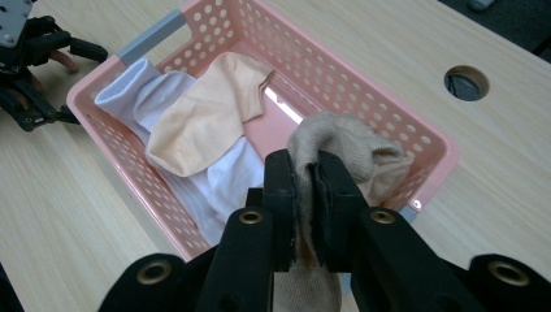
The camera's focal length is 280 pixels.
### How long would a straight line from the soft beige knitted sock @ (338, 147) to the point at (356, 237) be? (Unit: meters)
0.056

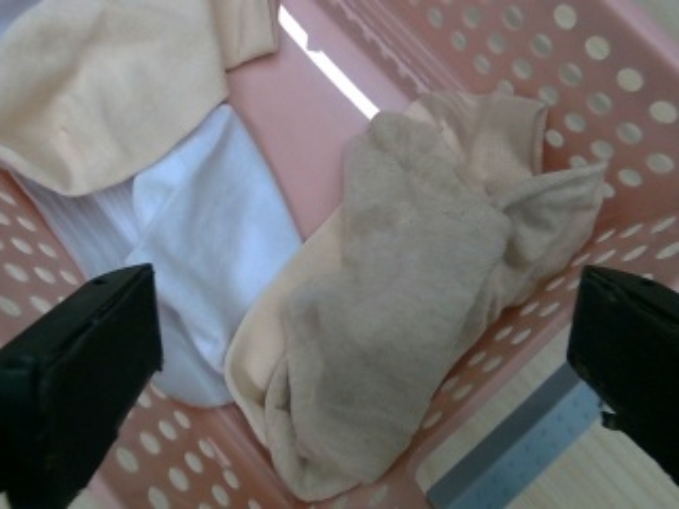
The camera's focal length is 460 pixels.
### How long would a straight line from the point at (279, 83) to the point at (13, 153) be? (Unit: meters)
0.115

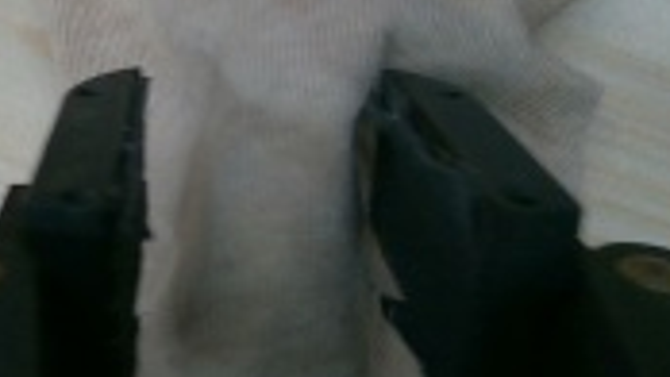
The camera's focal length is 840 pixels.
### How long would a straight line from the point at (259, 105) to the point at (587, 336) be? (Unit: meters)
0.048

